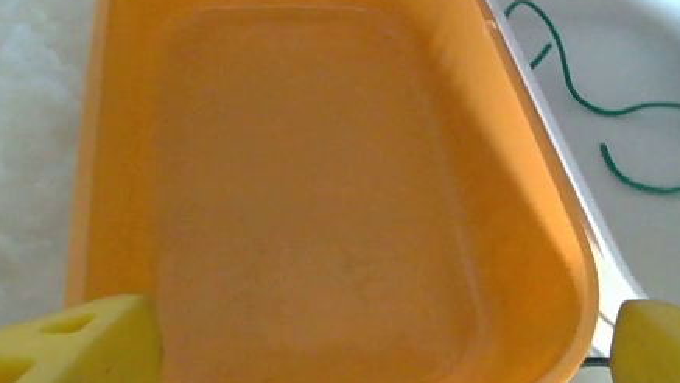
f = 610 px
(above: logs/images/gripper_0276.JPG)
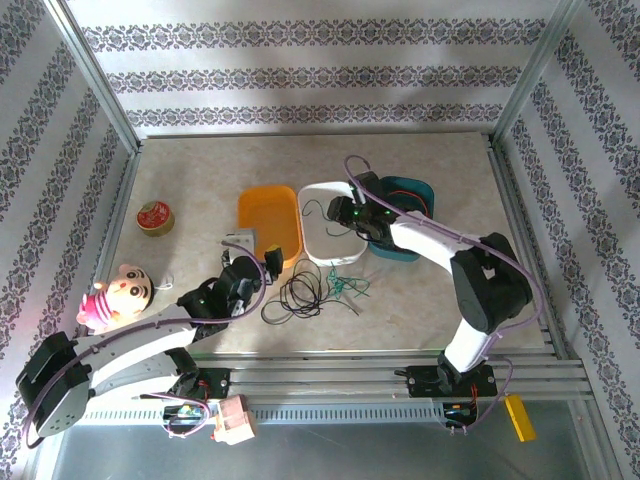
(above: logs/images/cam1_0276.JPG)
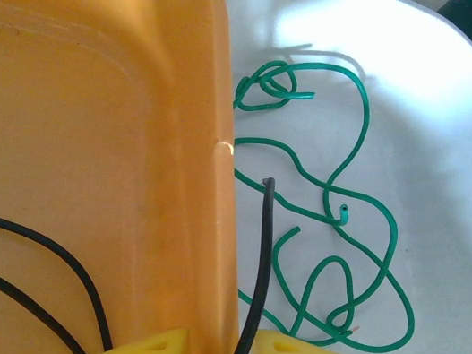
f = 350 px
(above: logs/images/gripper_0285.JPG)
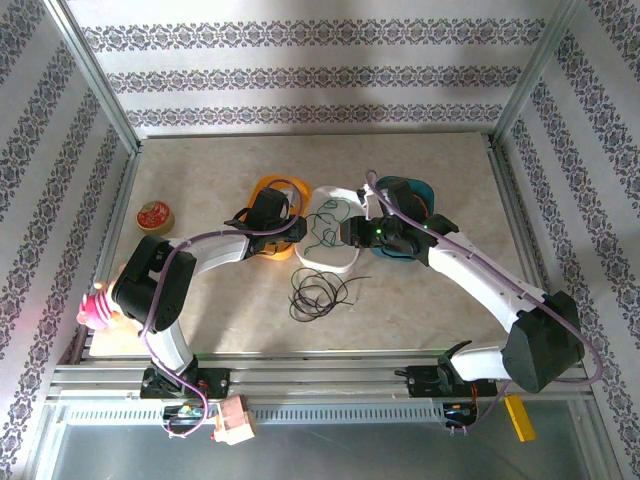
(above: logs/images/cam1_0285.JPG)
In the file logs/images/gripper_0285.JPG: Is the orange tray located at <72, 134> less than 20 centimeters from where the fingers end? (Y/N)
Y

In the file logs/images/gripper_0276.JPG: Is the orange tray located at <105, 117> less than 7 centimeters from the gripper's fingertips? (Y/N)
N

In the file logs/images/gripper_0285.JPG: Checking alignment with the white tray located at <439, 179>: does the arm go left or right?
right

